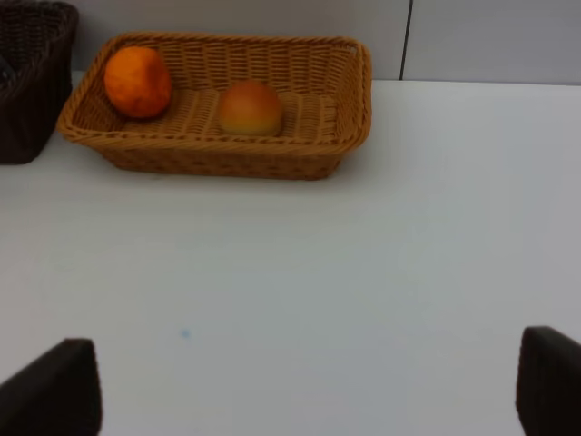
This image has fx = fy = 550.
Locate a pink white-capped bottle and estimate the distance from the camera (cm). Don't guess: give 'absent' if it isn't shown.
absent
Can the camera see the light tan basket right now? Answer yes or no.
Yes
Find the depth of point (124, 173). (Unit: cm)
About 56.4 cm from the camera.
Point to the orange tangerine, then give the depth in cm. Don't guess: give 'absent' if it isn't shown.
(137, 82), 56.4 cm
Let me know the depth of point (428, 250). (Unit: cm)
Roughly 47.9 cm from the viewpoint.
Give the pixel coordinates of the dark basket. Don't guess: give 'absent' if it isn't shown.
(27, 82)
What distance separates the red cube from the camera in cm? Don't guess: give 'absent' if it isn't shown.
absent
